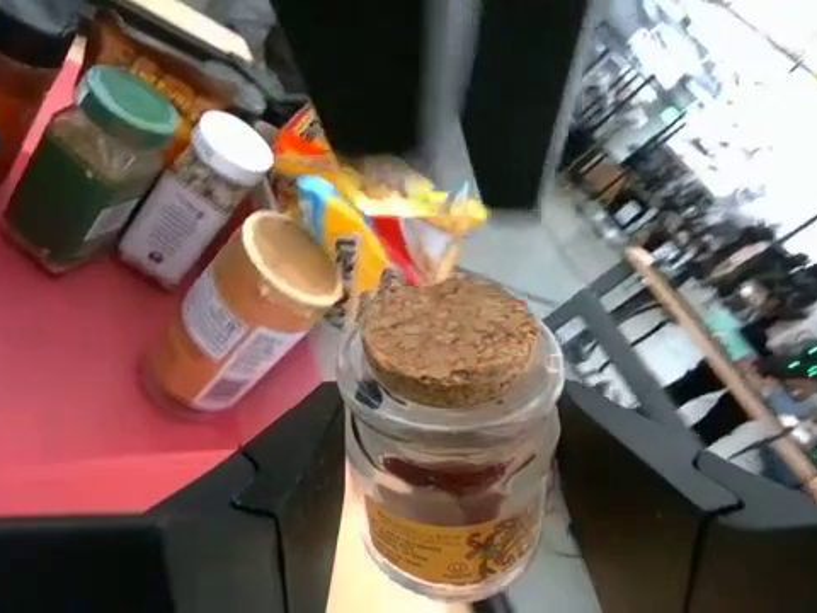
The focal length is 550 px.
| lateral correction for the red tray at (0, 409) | left |
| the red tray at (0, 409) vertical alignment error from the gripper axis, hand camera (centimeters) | 7 down |
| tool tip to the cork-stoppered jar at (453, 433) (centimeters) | 3 |
